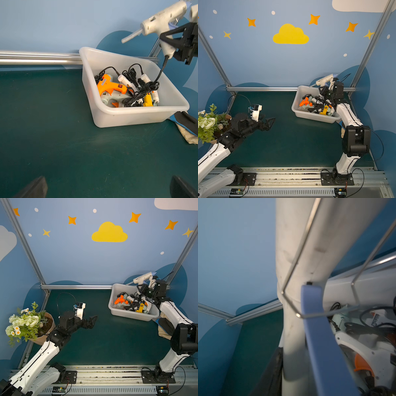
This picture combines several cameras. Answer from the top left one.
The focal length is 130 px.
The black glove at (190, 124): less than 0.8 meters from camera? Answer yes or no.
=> Yes.
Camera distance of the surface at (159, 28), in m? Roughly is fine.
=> 0.38 meters.
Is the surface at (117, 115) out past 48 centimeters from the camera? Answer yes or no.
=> No.
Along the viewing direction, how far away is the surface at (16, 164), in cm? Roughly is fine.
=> That's 29 centimeters.
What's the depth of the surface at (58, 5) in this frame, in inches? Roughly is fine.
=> The depth is 16 inches.
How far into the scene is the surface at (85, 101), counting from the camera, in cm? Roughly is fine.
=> The surface at (85, 101) sits about 47 centimeters away.
